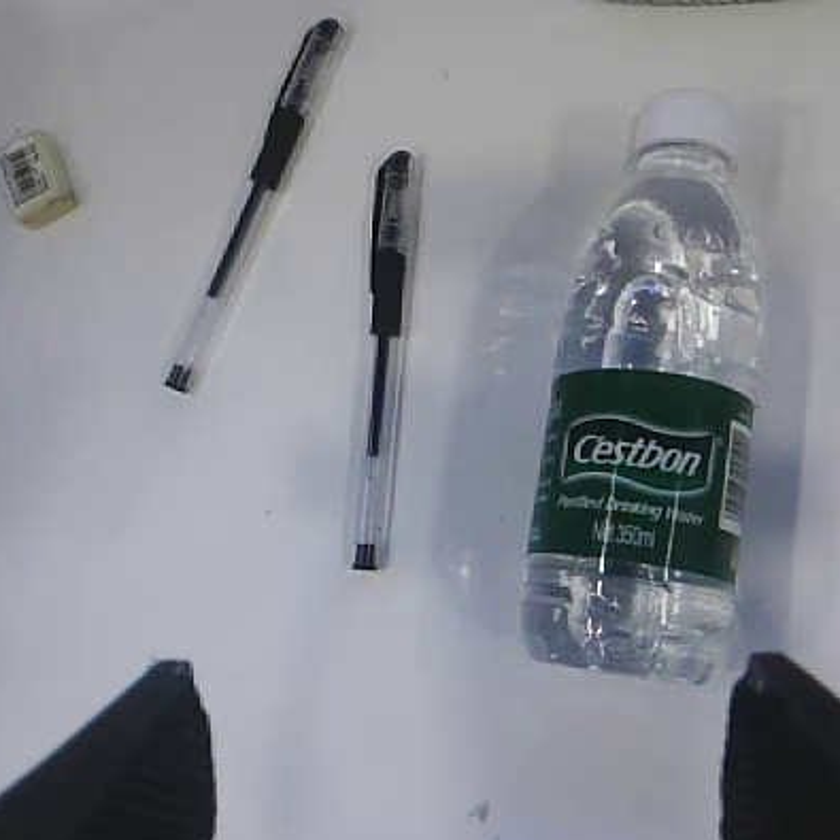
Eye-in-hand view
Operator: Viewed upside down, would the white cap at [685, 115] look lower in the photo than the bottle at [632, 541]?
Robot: yes
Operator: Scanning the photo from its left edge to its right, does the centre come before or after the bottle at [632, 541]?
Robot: before
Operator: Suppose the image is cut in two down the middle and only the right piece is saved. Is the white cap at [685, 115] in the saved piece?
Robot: yes
